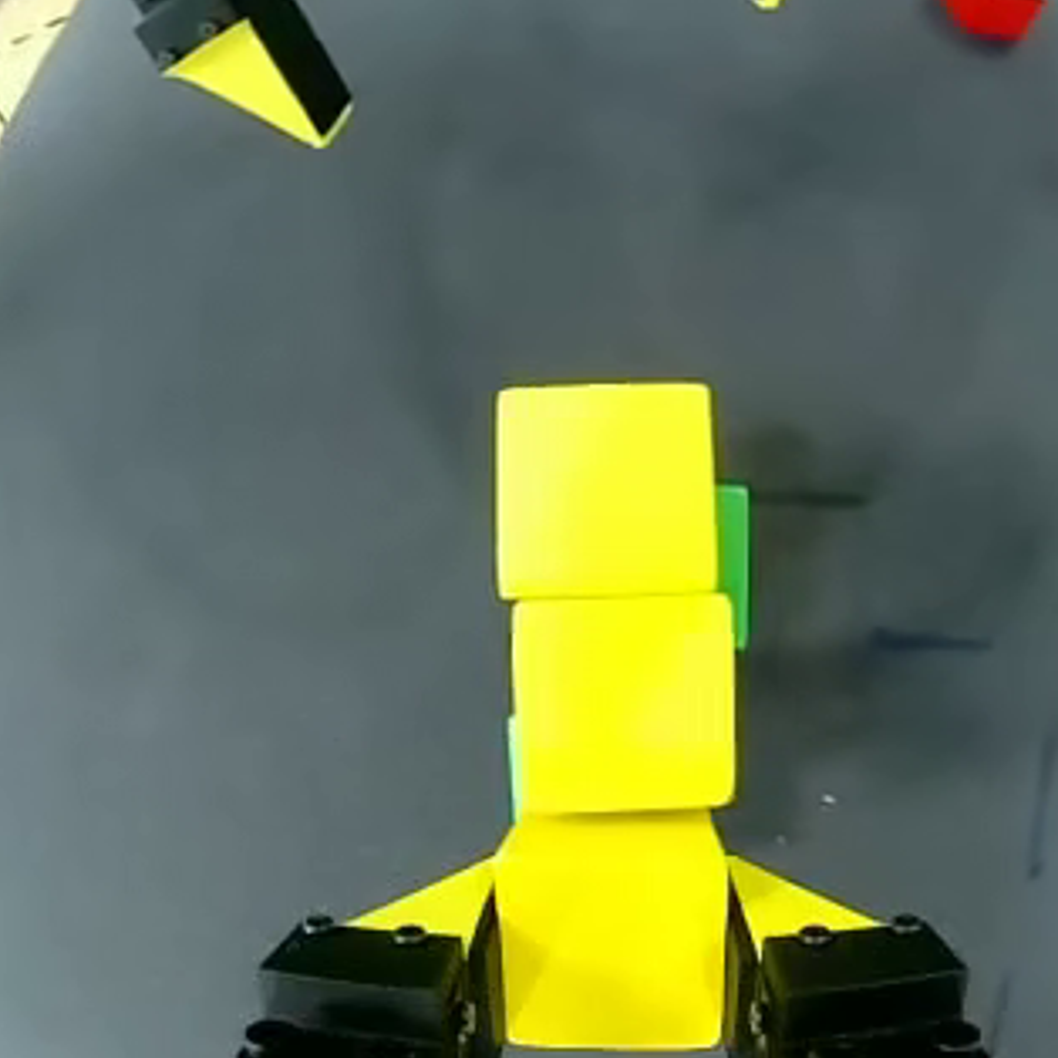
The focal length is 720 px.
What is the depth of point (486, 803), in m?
0.183
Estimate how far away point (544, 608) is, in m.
0.096
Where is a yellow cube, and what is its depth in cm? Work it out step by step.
Location: (604, 466)
Opposite edges: (498, 493), (711, 486)
Size in pixels = √((711 - 498)² + (493 - 486)²) = 213 px
Physical size ≈ 2.9 cm
Depth = focal length · physical size / size in pixels = 720 · 2.9 / 213 = 9.8 cm
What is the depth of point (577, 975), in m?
0.088
